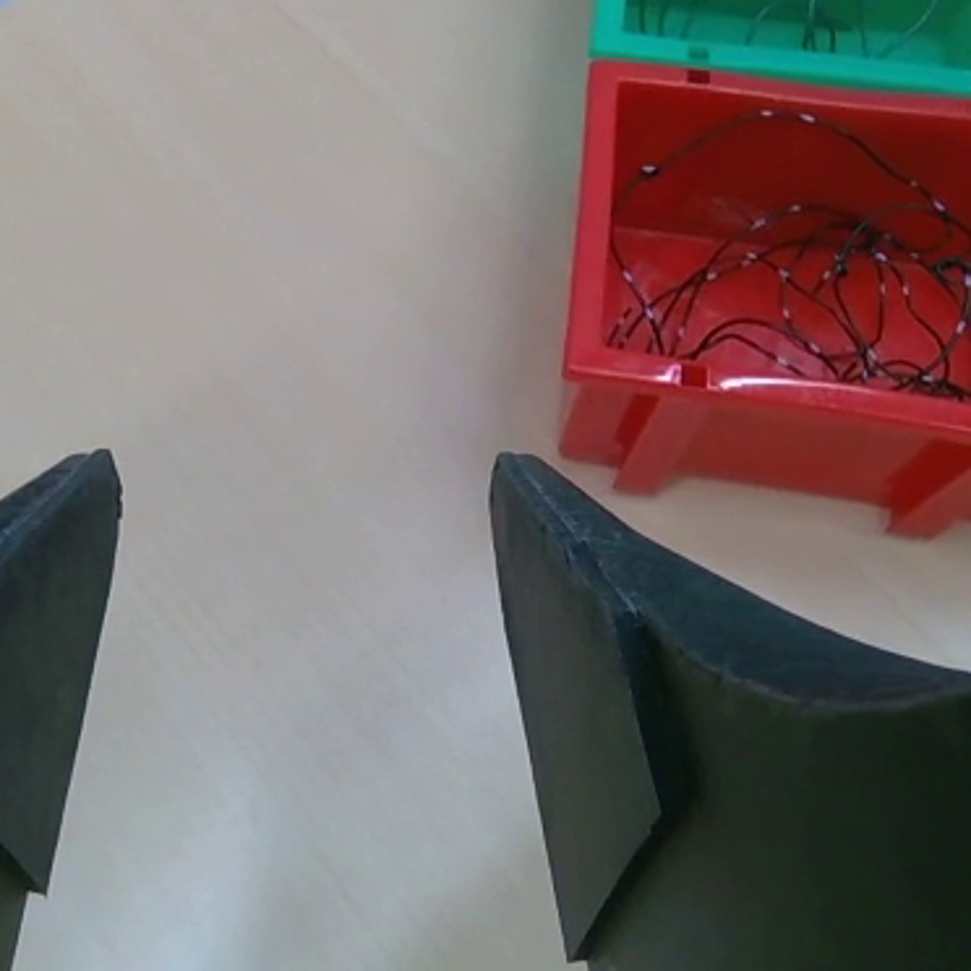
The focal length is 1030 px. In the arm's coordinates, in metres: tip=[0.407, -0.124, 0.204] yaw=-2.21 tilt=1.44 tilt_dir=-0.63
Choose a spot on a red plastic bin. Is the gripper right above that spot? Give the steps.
Red plastic bin: pixel (732, 416)
Spot straight below the gripper: (365, 736)
Gap right in the image: about 0.110 m
Gap up in the image: about 0.075 m
Image right, in the arm's axes = (cos(yaw), sin(yaw)) = (cos(-2.21), sin(-2.21)) = (-0.597, -0.803)
Image up, in the arm's axes = (-sin(yaw), cos(yaw)) = (0.803, -0.597)
Move = gap right * image right + gap up * image up = 0.110 * (-0.597, -0.803) + 0.075 * (0.803, -0.597) = (-0.005, -0.133) m
Goal = tip + move = (0.407, -0.124) + (-0.005, -0.133) = (0.402, -0.257) m
Length of the move = sqrt((-0.005)^2 + (-0.133)^2) = 0.133 m
Lined up (within 0.02 m)? 0.133 >= 0.02, so no
